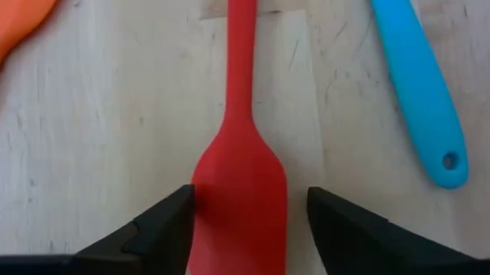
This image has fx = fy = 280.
Q1. From the camera's view, which side of the red spatula at column 237, row 206 faces away from the teal spatula at column 419, row 82, left or right, so a sideways reach there won't hit the teal spatula at column 419, row 82?
(A) left (B) right
A1. (A)

Q2. If the wrist camera were remounted upside down, on which side of the teal spatula at column 419, row 82 would the gripper show up in its photos, left or right?
(A) right (B) left
A2. (A)

Q3. After rotating the image 180 degrees, would the teal spatula at column 419, row 82 be shown lower than the red spatula at column 237, row 206?
(A) yes (B) no
A3. (A)

